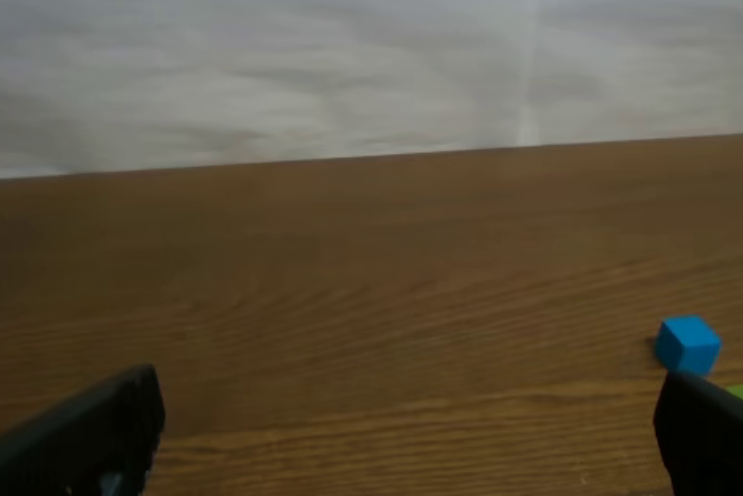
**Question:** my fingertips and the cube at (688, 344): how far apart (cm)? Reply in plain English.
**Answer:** That's about 29.5 cm.

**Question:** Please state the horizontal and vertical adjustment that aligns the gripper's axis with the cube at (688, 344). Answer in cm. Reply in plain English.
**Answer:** The gripper should go 16.9 cm to the right and 14.6 cm down.

